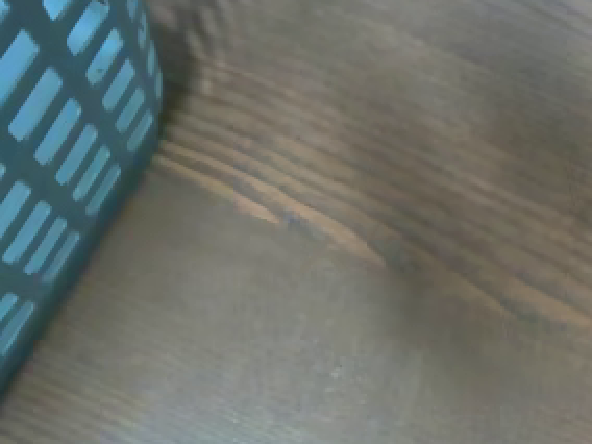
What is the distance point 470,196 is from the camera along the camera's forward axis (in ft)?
1.262

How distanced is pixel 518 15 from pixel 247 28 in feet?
0.559

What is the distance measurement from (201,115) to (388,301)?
154mm

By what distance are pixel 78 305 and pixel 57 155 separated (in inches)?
4.82

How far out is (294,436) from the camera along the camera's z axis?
1.154 ft

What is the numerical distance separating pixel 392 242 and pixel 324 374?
0.082 meters

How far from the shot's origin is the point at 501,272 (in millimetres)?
369

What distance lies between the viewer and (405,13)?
0.428 meters

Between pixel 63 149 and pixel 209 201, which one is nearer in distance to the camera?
pixel 63 149

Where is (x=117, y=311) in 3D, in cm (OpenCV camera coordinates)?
(-9.1, 4.8, 38.2)

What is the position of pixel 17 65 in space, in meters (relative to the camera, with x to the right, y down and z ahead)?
(-0.085, -0.049, 0.237)

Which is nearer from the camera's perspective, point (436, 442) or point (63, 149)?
point (63, 149)

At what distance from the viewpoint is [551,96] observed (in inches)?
15.79

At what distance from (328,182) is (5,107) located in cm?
19.0

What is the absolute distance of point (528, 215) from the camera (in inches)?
14.89

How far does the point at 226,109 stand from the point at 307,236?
3.61 inches

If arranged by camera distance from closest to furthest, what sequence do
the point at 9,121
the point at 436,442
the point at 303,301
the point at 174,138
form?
the point at 9,121 → the point at 436,442 → the point at 303,301 → the point at 174,138

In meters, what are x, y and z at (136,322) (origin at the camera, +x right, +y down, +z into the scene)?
(-0.081, 0.053, 0.379)

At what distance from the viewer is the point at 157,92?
363 mm

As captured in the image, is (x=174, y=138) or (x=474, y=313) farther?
(x=174, y=138)

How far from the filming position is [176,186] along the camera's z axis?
1.320ft

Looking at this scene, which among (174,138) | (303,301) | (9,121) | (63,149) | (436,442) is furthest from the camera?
(174,138)

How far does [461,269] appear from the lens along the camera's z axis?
37.1 cm
